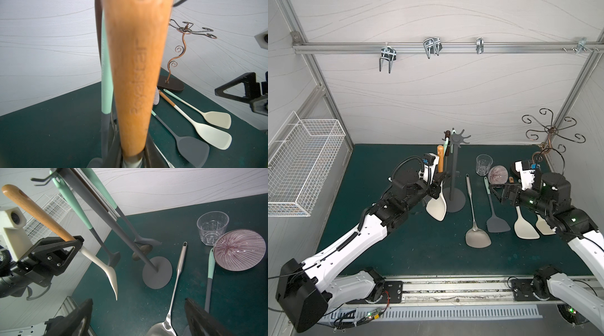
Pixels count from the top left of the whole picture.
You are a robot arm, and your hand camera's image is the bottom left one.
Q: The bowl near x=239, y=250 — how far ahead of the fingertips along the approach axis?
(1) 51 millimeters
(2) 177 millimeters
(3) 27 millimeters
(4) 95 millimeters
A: 2
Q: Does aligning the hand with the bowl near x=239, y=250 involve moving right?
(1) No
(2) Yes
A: 2
